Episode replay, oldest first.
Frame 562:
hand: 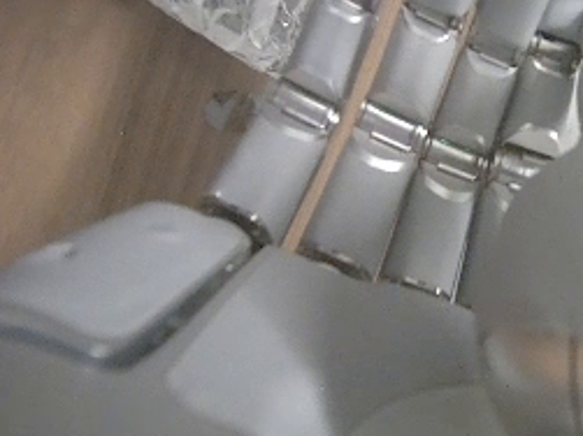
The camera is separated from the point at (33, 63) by 0.184 m.
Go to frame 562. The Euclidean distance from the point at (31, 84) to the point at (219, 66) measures 0.070 m.
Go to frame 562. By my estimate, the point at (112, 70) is 0.202 m from the camera.
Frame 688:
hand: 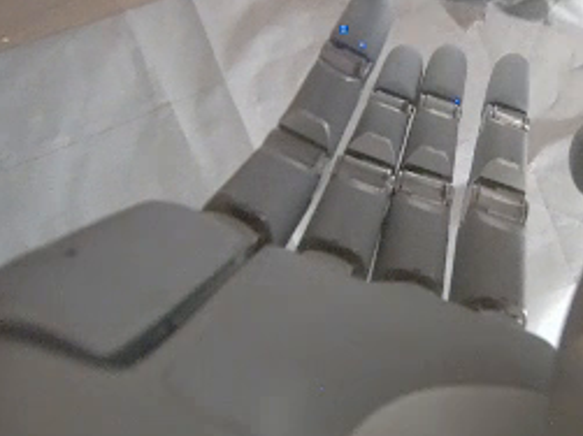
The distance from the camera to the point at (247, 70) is 0.491 m.
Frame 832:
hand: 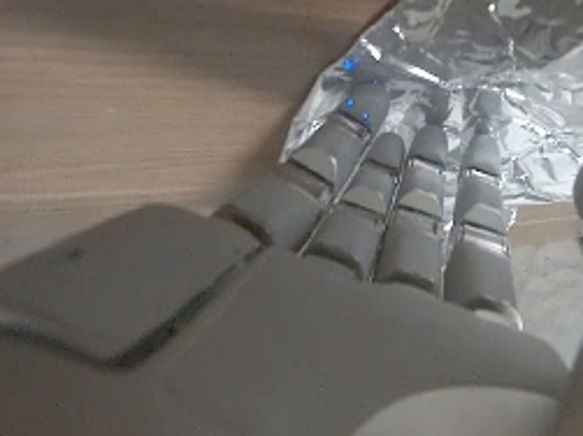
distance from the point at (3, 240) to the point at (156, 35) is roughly 0.196 m
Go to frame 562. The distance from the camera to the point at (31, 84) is 0.186 m.
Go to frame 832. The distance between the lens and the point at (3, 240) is 0.315 m.
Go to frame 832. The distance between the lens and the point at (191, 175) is 0.257 m.
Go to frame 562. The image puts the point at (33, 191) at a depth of 0.198 m.
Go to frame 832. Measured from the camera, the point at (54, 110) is 0.193 m away.
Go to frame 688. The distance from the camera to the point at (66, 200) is 0.523 m.
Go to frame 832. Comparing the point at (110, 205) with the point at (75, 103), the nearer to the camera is the point at (75, 103).
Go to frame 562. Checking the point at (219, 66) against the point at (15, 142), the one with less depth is the point at (15, 142).
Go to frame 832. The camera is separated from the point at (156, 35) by 0.156 m.
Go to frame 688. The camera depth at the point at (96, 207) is 0.522 m.
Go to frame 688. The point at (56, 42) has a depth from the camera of 0.499 m.
